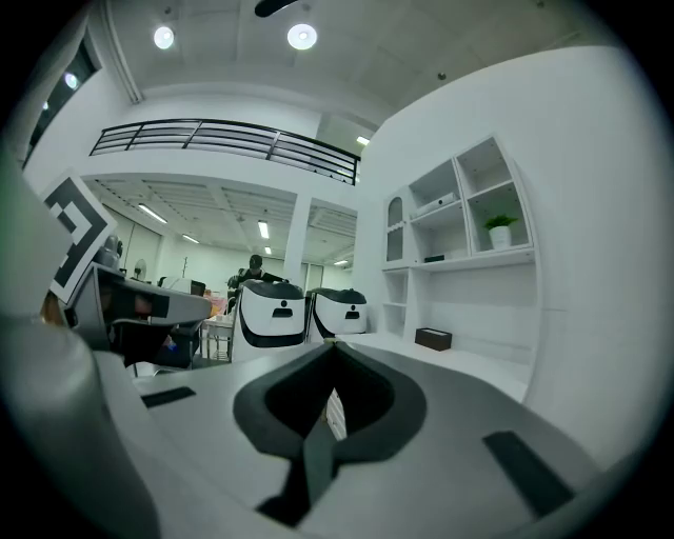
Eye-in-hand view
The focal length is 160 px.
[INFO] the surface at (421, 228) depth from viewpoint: 105 cm
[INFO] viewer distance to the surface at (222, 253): 483 cm
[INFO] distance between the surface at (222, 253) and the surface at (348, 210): 485 cm
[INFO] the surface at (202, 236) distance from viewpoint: 447 cm
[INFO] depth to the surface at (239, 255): 502 cm
